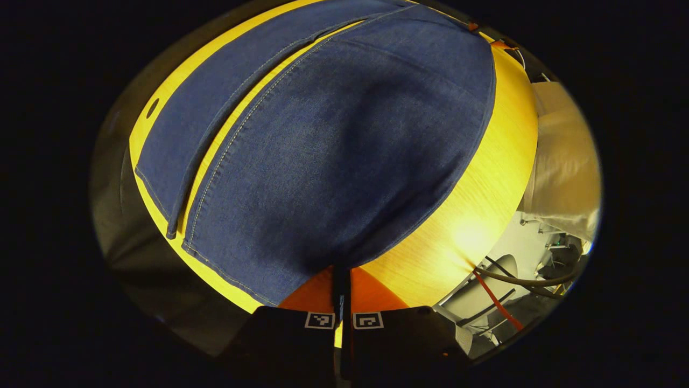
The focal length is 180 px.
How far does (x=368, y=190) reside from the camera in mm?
123

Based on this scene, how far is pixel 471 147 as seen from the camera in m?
0.11

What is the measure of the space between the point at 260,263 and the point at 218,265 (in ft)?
0.21

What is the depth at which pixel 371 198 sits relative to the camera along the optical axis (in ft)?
0.41

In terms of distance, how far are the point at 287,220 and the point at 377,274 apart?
0.305 ft

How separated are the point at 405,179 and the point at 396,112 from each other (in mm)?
59

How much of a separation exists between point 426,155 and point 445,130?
0.106 feet

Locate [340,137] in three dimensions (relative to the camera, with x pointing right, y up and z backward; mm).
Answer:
(-3, 50, -118)

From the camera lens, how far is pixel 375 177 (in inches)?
4.77

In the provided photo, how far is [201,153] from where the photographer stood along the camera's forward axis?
13.0 centimetres

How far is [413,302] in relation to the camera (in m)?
0.14

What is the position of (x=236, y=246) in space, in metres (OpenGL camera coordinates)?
(-0.103, -0.052, -0.135)

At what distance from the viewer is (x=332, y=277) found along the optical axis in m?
0.11

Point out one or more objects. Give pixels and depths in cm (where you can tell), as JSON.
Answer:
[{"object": "yellow wooden table", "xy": [484, 215], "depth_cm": 12.5}, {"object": "pale padded seat", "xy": [564, 156]}]

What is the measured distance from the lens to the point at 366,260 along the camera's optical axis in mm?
126
